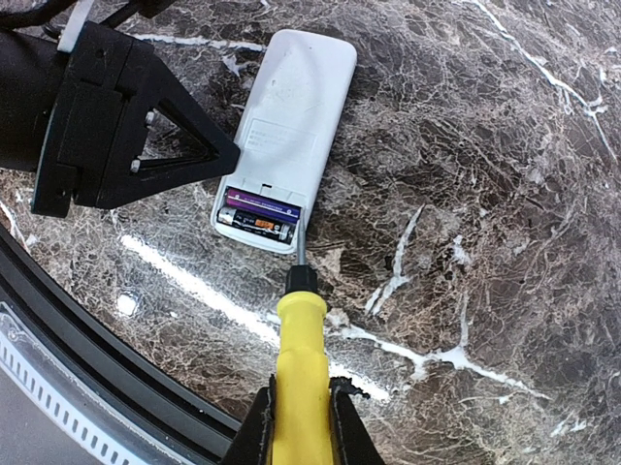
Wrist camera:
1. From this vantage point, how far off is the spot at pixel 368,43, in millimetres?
The camera is 193 mm from the spot at pixel 368,43.
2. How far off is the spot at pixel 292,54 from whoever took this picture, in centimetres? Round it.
18 cm, roughly.
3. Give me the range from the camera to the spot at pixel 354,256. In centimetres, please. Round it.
I'd estimate 19 cm.
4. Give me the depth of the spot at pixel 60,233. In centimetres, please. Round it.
Roughly 21 cm from the viewpoint.
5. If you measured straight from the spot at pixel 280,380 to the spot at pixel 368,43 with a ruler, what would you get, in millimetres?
They're about 204 mm apart.
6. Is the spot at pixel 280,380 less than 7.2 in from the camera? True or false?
true
